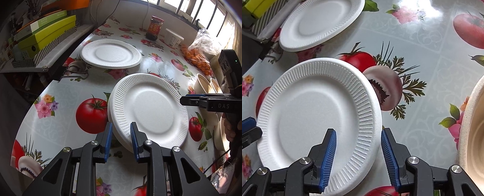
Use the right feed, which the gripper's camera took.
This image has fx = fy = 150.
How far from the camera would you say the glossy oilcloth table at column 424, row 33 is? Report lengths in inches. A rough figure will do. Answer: about 7 inches
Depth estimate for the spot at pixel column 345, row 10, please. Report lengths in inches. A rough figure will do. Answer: about 9 inches
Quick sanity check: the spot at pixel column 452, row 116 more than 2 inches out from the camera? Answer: yes
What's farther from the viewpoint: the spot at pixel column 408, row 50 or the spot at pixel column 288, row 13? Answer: the spot at pixel column 288, row 13
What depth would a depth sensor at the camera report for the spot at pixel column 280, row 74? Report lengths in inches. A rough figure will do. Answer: about 9 inches
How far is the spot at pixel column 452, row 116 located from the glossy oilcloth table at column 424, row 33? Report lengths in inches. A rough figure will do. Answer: about 4 inches
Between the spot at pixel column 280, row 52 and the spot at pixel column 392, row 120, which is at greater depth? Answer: the spot at pixel column 280, row 52
